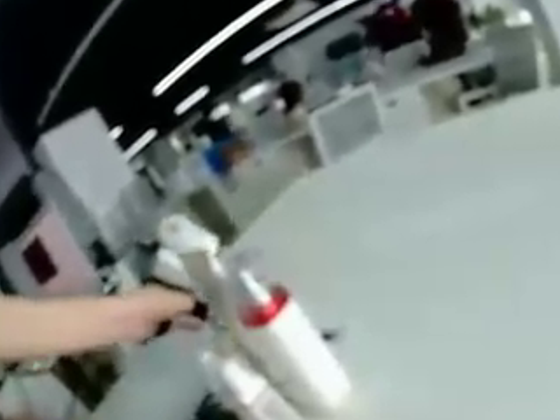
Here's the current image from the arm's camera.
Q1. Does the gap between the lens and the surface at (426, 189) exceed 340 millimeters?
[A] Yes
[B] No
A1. [A] Yes

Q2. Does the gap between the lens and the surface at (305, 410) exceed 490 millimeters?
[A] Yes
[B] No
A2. [B] No

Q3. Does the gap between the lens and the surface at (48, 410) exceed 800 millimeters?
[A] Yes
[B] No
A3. [A] Yes

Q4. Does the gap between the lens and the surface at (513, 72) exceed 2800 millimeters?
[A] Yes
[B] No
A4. [B] No

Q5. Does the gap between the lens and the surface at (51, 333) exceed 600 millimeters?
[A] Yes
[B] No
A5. [B] No

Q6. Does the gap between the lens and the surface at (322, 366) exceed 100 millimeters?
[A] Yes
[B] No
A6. [A] Yes

